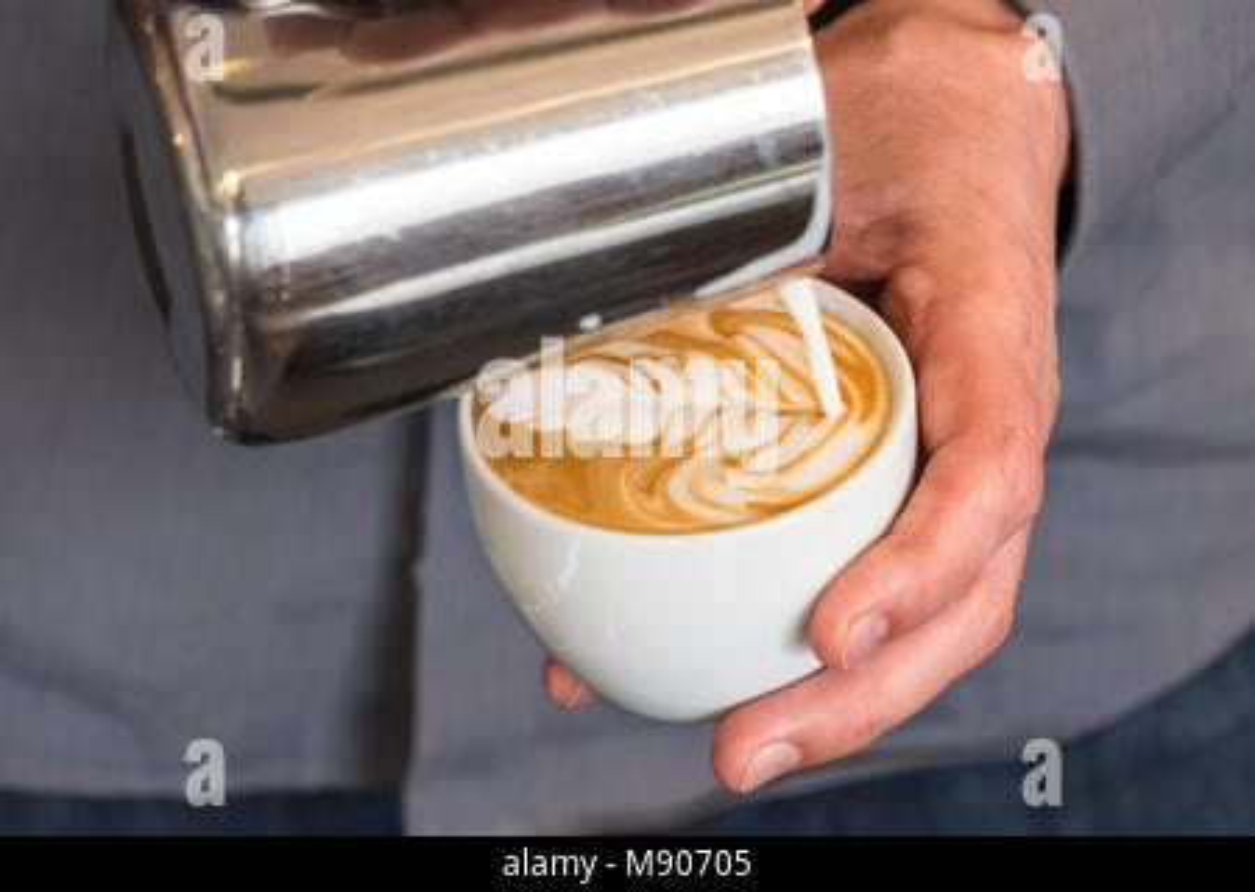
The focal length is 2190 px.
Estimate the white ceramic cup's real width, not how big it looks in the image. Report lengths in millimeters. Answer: roughly 80 mm
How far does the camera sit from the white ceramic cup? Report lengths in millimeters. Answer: roughly 422 mm
